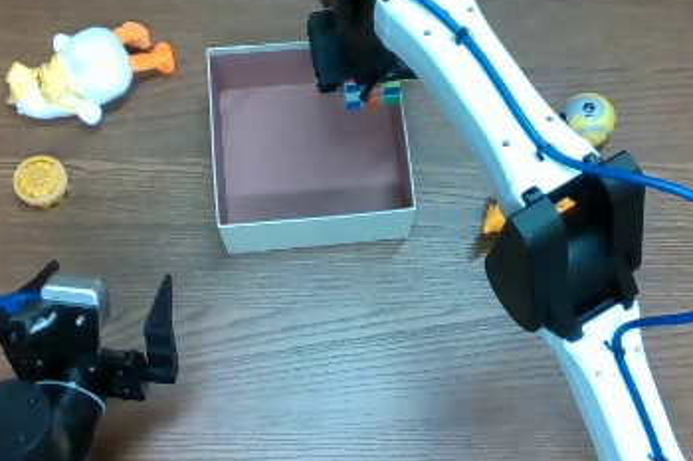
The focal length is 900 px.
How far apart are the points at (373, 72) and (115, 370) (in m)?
0.33
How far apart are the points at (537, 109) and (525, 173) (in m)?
0.05
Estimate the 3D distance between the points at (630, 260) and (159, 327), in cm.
35.7
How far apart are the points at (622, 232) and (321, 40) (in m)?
0.34
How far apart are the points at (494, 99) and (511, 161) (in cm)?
4.3
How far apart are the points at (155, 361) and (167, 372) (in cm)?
1.9
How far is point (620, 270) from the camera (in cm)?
61.5
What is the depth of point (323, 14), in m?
0.80
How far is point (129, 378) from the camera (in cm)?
70.6
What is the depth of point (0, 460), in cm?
56.6
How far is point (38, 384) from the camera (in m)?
0.60
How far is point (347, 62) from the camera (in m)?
0.79
